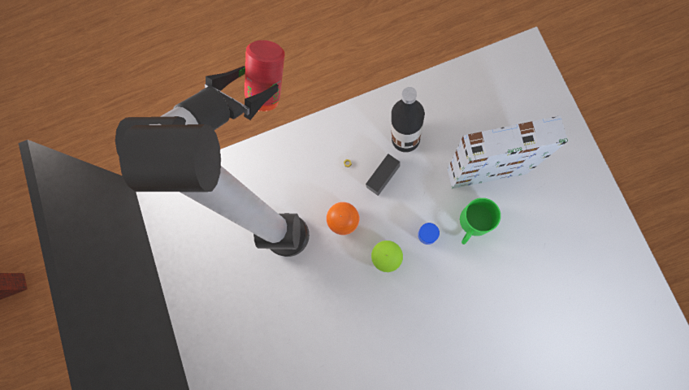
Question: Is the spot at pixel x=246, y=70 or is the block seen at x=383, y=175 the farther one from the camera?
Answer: block seen at x=383, y=175

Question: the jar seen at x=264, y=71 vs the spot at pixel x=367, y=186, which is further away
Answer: spot at pixel x=367, y=186

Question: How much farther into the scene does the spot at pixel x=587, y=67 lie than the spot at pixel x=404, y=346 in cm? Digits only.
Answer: 76.7

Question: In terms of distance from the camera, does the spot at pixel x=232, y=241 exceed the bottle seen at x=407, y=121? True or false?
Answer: True.

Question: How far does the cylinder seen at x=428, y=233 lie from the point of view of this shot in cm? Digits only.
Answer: 110.5

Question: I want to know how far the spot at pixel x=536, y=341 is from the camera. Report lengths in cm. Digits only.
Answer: 109.3

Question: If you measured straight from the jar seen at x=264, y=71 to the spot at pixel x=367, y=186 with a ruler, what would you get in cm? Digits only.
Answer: 40.7

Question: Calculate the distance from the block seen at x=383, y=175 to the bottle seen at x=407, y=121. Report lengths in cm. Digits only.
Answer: 19.0

